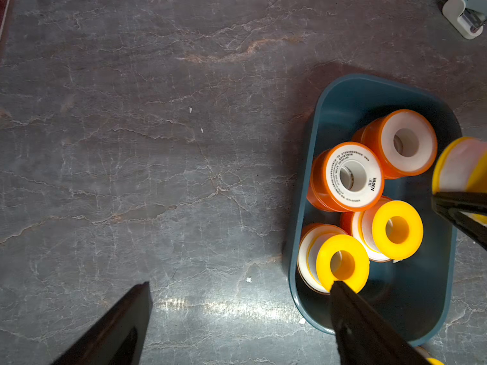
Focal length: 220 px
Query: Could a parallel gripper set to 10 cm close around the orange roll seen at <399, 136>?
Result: Yes
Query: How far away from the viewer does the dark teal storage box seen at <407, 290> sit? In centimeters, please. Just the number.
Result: 24.9
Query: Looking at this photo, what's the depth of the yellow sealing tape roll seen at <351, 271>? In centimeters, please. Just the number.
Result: 22.5
